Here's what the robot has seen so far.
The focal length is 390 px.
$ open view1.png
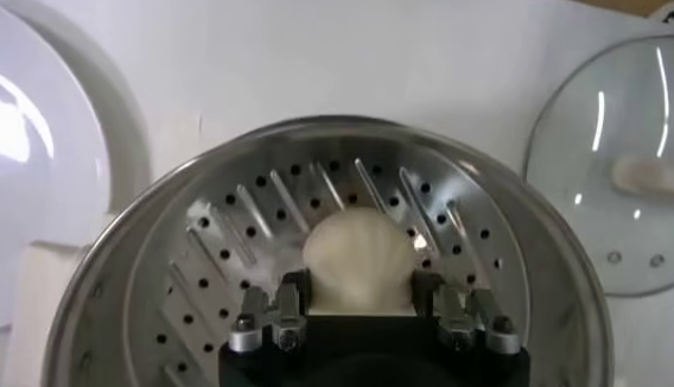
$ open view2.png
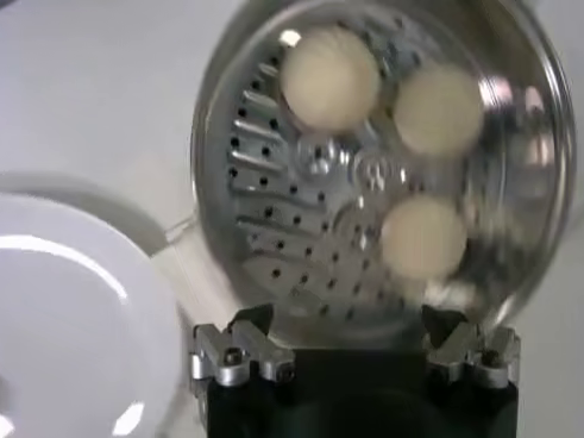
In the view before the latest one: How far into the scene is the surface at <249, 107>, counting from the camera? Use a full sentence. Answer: The surface at <249, 107> lies at roughly 37.5 cm from the camera.
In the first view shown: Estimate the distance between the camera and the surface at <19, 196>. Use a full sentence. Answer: The distance from the camera to the surface at <19, 196> is 37.0 cm.
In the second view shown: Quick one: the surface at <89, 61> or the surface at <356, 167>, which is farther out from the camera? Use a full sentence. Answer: Measured from the camera, the farther of the surface at <356, 167> and the surface at <89, 61> is the surface at <89, 61>.
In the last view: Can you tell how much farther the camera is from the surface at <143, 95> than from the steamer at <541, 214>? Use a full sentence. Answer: The surface at <143, 95> is more remote from the camera than the steamer at <541, 214> by 12.0 cm.
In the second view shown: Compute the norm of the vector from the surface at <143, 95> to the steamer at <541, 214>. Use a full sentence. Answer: The distance from the surface at <143, 95> to the steamer at <541, 214> is 39.9 cm.
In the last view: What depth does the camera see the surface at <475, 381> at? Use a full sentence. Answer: Along the camera's viewing axis, the surface at <475, 381> is 14.0 cm out.
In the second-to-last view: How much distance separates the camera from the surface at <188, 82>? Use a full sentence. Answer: The estimated depth of the surface at <188, 82> from the camera is 36.5 cm.
